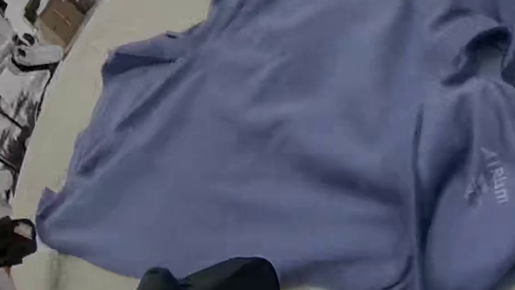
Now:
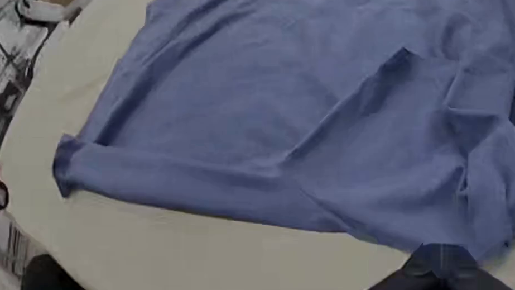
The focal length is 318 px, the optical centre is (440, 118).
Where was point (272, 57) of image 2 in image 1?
[169, 207]
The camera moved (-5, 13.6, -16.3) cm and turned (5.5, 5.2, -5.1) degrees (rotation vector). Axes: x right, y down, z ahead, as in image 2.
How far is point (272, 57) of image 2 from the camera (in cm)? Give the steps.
In image 1: (169, 207)
Lens distortion: too large to triangulate
Estimated depth ≈ 32.3 cm
